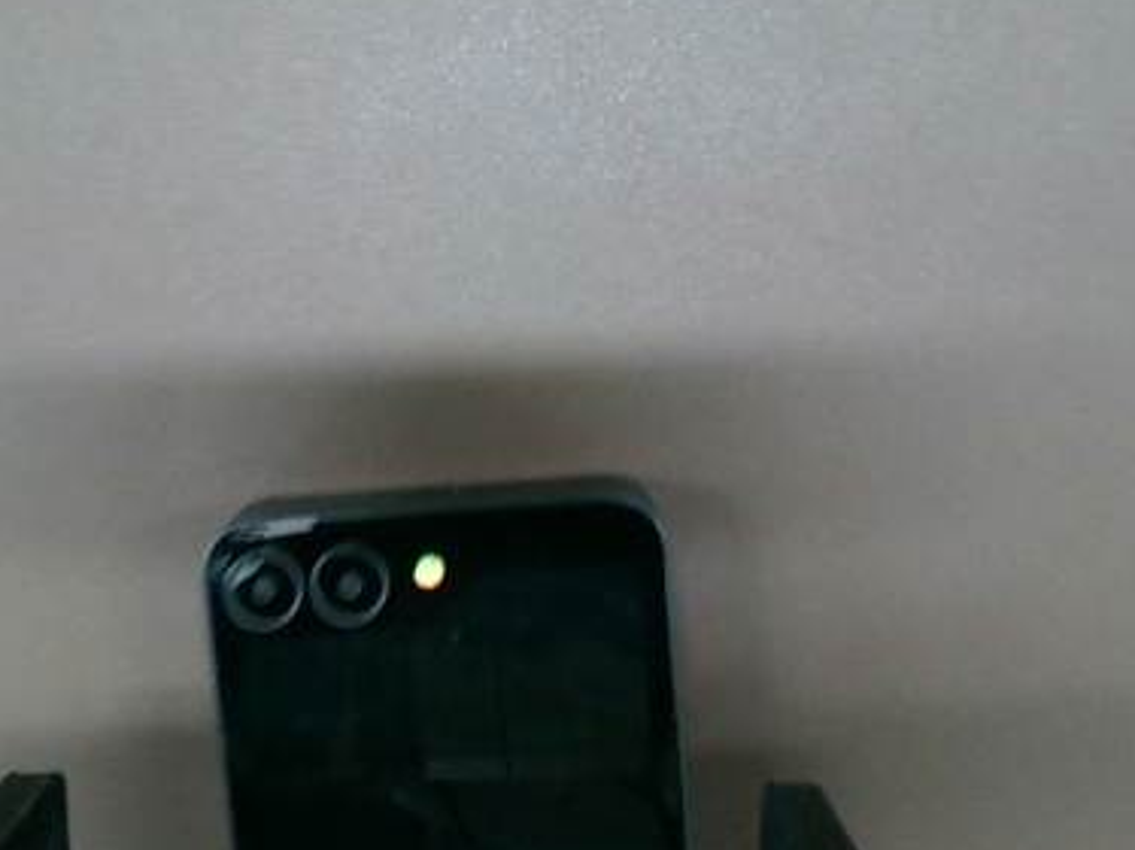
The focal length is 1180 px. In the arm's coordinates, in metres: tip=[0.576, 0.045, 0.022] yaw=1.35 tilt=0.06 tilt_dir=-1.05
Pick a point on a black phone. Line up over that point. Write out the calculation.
Black phone: pixel (438, 660)
Going straight down, the gripper lands at: (424, 776)
Offset right in the picture ≈ 0.002 m
Offset up in the picture ≈ 0.018 m
Picture right, in the arm's axes = (cos(yaw), sin(yaw)) = (cos(1.35), sin(1.35)) = (0.219, 0.976)
Picture up, in the arm's axes = (-sin(yaw), cos(yaw)) = (-0.976, 0.219)
Move = offset right * picture right + offset up * picture up = 0.002 * (0.219, 0.976) + 0.018 * (-0.976, 0.219) = (-0.017, 0.006) m
Goal = tip + move = (0.576, 0.045) + (-0.017, 0.006) = (0.559, 0.051) m
Distance to move = sqrt((-0.017)^2 + 0.006^2) = 0.018 m
Lined up before moving (within 0.02 m)? 0.018 < 0.02, so yes
